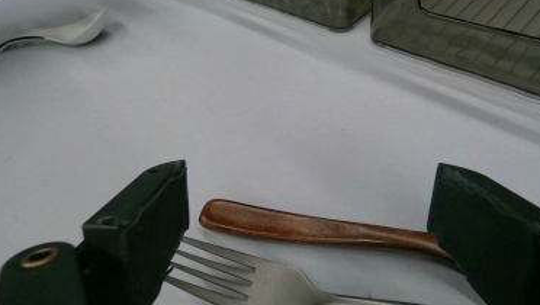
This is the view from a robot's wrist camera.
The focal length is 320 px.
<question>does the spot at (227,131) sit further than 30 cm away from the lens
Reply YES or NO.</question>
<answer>NO.</answer>
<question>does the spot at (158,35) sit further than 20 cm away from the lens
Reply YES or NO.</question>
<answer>YES.</answer>
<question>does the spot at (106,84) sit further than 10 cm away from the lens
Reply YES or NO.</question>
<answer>YES.</answer>
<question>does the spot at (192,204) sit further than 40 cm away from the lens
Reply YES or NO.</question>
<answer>NO.</answer>
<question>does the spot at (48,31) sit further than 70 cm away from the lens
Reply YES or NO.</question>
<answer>NO.</answer>
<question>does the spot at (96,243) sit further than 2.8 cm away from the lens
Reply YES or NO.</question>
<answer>YES.</answer>
